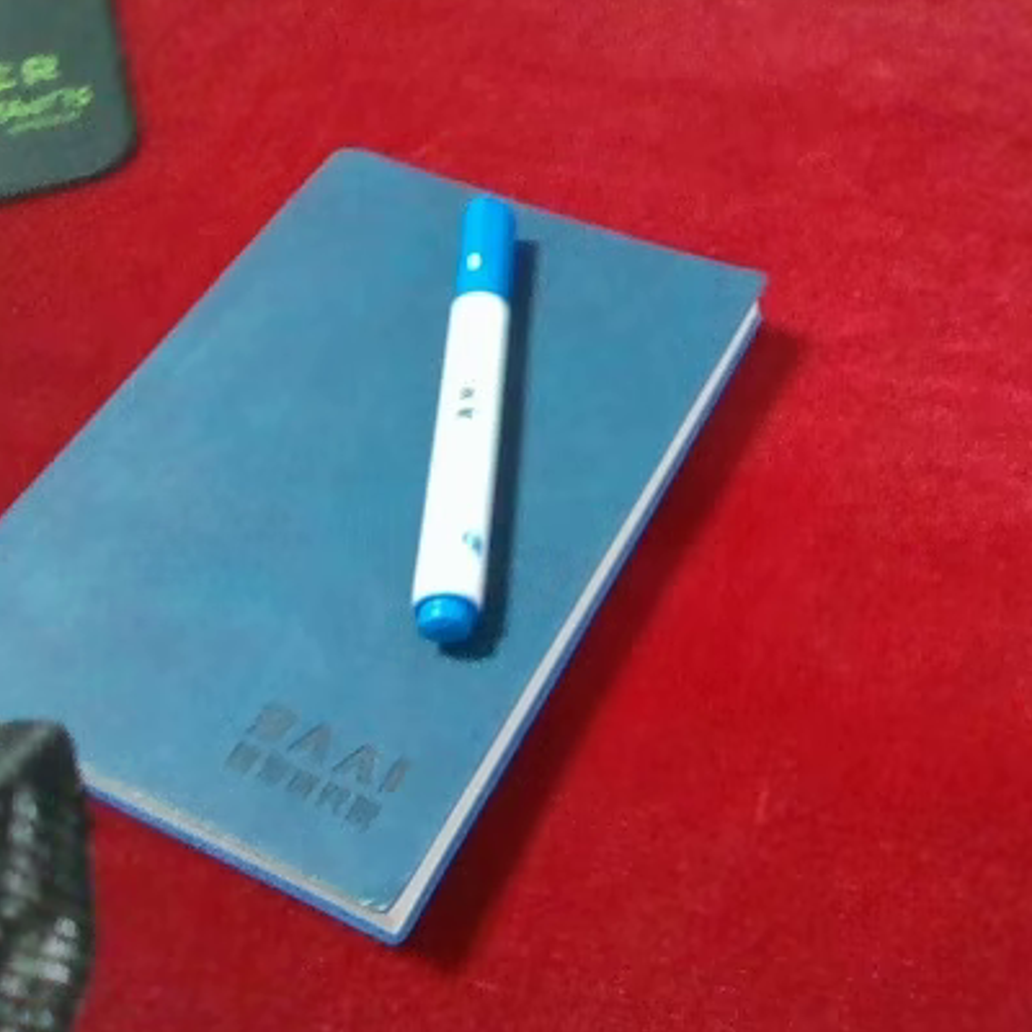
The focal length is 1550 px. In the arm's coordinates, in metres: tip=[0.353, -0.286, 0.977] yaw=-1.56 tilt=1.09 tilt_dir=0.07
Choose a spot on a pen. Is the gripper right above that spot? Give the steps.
Pen: pixel (452, 563)
Where the gripper would land: below the picture
Offset right in the picture ≈ -0.069 m
Offset up in the picture ≈ 0.166 m
Picture right, in the arm's axes = (cos(yaw), sin(yaw)) = (cos(-1.56), sin(-1.56)) = (0.011, -1.000)
Picture up, in the arm's axes = (-sin(yaw), cos(yaw)) = (1.000, 0.011)
Move = offset right · picture right + offset up · picture up = -0.069 · (0.011, -1.000) + 0.166 · (1.000, 0.011) = (0.165, 0.071) m
Target = tip + move = (0.353, -0.286) + (0.165, 0.071) = (0.518, -0.215) m
Length of the move = √(0.165² + 0.071²) = 0.180 m
Lined up (within 0.02 m)? 0.180 ≥ 0.02, so no
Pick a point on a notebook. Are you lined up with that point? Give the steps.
Notebook: pixel (187, 599)
Where the gripper would land: below the picture
Offset right in the picture ≈ -0.140 m
Offset up in the picture ≈ 0.170 m
Picture right, in the arm's axes = (cos(yaw), sin(yaw)) = (cos(-1.56), sin(-1.56)) = (0.011, -1.000)
Picture up, in the arm's axes = (-sin(yaw), cos(yaw)) = (1.000, 0.011)
Move = offset right · picture right + offset up · picture up = -0.140 · (0.011, -1.000) + 0.170 · (1.000, 0.011) = (0.168, 0.142) m
Target = tip + move = (0.353, -0.286) + (0.168, 0.142) = (0.521, -0.144) m
Length of the move = √(0.168² + 0.142²) = 0.220 m
Lined up (within 0.02 m)? 0.220 ≥ 0.02, so no
